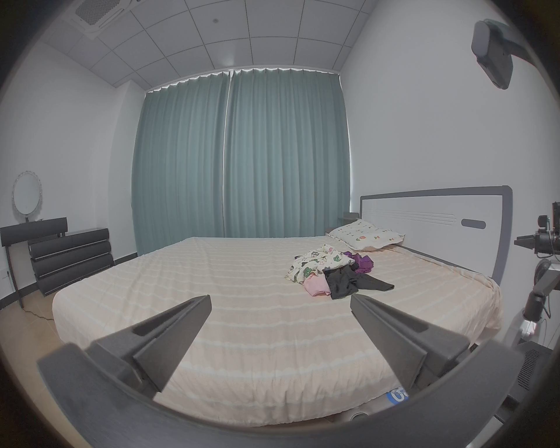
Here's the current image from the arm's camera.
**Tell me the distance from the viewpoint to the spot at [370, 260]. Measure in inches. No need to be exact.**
The spot at [370, 260] sits about 29 inches away.

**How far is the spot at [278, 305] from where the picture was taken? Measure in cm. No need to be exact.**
Roughly 47 centimeters.

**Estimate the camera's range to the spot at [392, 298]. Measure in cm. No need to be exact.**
It's 45 centimeters away.

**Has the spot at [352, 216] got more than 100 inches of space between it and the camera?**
No.

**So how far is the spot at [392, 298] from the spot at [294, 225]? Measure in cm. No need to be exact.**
Somewhere around 156 centimeters.

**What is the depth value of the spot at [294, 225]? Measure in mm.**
Roughly 1971 millimeters.

